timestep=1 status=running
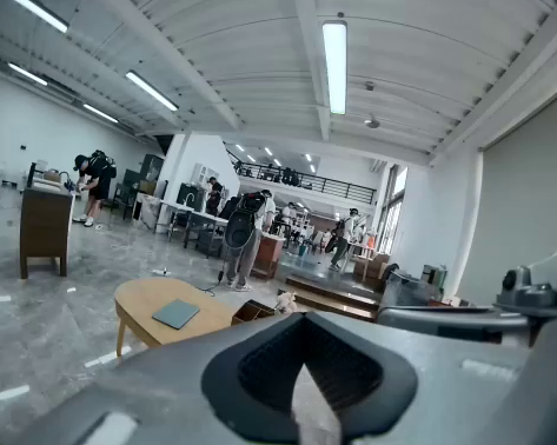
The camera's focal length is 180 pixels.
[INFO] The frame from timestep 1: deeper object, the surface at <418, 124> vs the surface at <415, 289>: the surface at <418, 124>
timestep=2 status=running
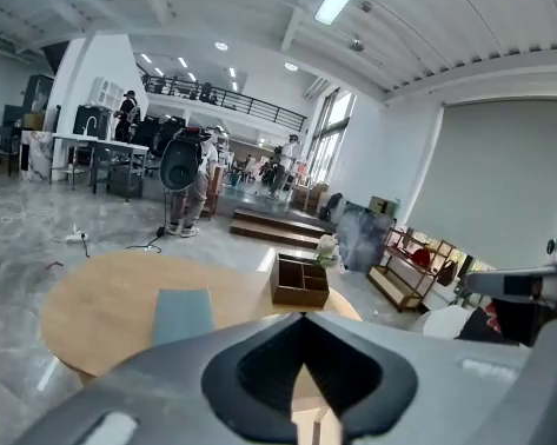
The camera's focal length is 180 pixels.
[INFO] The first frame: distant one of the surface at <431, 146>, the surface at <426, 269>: the surface at <431, 146>
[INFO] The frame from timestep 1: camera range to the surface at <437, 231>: 1.8 meters
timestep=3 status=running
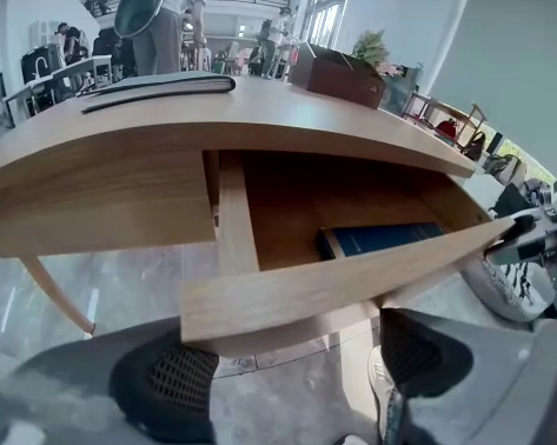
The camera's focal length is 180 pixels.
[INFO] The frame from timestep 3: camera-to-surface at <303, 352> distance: 0.4 meters
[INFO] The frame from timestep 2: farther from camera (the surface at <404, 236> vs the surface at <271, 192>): the surface at <271, 192>
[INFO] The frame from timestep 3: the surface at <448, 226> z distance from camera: 0.2 meters
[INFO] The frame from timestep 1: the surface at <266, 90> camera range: 2.3 meters
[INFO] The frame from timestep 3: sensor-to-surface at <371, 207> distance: 0.2 meters
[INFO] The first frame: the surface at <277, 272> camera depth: 3.1 meters
